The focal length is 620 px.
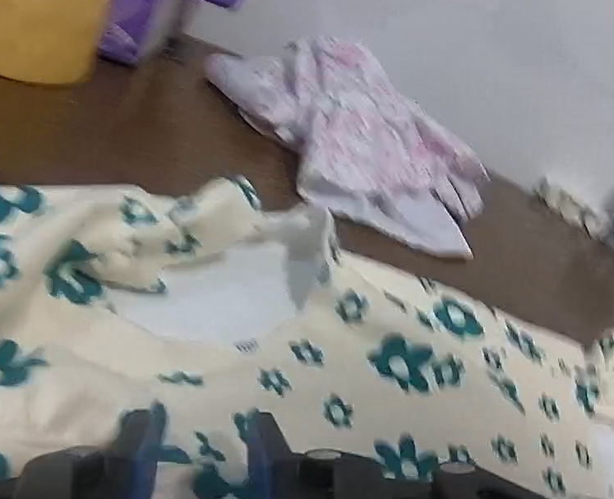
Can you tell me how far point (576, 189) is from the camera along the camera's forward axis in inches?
31.05

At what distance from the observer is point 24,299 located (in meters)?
0.173

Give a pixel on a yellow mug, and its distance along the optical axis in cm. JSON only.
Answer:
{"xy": [31, 25], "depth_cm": 34.3}

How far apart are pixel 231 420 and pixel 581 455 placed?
193 millimetres

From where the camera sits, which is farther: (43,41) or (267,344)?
(43,41)

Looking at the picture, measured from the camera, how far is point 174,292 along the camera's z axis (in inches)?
9.40

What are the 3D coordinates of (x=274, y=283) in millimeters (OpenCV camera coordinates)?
(-15, 15, 276)

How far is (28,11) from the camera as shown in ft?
1.108

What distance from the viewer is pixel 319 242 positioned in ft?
0.918

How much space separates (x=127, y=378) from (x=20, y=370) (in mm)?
33

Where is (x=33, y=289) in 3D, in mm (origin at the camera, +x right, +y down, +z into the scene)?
(-86, 12, 179)

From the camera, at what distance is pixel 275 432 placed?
13.1 centimetres

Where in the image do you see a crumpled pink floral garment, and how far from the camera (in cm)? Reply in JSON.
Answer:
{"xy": [368, 132], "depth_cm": 44.1}

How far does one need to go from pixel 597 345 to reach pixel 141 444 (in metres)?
0.350

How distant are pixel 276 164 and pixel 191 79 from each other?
0.482 feet

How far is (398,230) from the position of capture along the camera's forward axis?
40.7 centimetres

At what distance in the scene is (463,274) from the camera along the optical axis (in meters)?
0.410

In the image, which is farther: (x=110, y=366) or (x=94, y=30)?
(x=94, y=30)

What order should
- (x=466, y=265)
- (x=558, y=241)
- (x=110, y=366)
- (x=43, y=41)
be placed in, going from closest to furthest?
(x=110, y=366)
(x=43, y=41)
(x=466, y=265)
(x=558, y=241)
